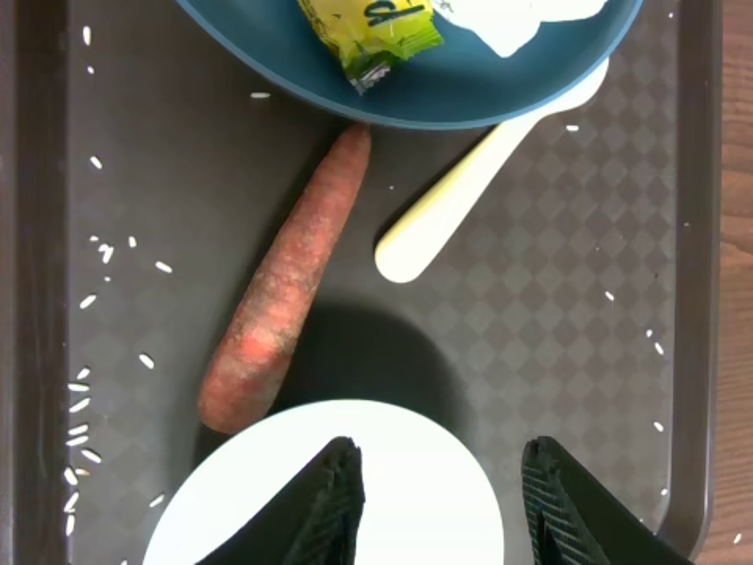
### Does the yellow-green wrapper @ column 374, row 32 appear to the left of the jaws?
Yes.

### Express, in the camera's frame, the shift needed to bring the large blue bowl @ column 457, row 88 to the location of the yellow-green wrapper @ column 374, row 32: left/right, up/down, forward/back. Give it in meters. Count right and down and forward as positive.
[-0.033, -0.023, 0.000]

